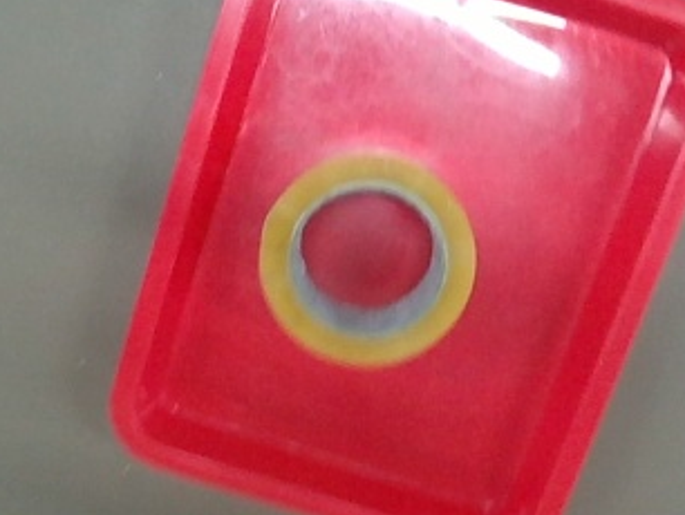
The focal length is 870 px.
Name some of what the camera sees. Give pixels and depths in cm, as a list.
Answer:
- tape (366, 260): 50.0 cm

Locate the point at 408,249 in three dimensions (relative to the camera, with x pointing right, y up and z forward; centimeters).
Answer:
(3.7, 0.5, 49.7)

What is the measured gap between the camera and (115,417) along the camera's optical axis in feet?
1.613

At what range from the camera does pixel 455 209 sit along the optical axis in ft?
1.500

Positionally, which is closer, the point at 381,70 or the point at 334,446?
the point at 381,70

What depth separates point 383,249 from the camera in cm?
49.8

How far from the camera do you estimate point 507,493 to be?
1.723 ft

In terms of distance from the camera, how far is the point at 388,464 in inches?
20.69

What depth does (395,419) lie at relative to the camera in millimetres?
520

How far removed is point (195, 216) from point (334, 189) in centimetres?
8.2

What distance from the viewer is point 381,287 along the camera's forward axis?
503 mm

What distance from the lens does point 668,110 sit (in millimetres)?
473

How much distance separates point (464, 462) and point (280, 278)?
0.165m

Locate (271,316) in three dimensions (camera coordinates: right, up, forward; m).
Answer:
(-0.041, -0.034, 0.509)

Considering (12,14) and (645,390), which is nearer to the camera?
(12,14)

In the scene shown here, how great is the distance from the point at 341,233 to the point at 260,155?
0.064 meters

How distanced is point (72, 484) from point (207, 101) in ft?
0.834
